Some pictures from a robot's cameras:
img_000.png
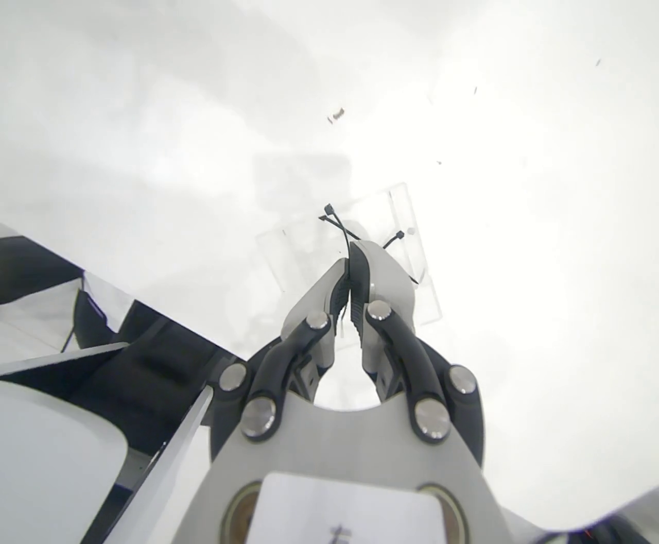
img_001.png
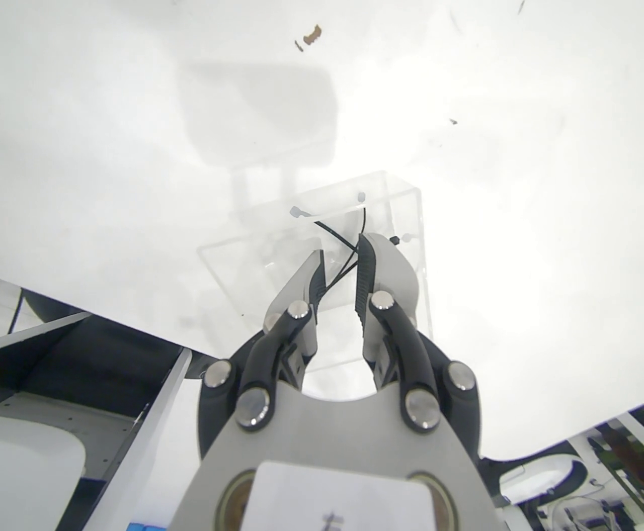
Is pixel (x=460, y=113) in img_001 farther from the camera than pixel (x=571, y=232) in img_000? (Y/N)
N
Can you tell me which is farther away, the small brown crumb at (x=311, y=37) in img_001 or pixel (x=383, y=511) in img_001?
small brown crumb at (x=311, y=37) in img_001
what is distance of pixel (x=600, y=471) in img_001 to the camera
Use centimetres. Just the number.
151.7
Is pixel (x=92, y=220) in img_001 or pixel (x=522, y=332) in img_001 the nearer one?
pixel (x=92, y=220) in img_001
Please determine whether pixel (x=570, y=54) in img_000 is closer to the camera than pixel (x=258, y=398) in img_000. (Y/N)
N
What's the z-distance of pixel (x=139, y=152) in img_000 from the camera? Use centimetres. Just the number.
15.6
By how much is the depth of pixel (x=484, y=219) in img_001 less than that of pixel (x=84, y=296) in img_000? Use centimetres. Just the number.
36.8
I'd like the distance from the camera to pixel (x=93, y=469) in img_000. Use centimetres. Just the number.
16.2
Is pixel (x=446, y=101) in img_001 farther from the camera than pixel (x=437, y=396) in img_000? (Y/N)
Y
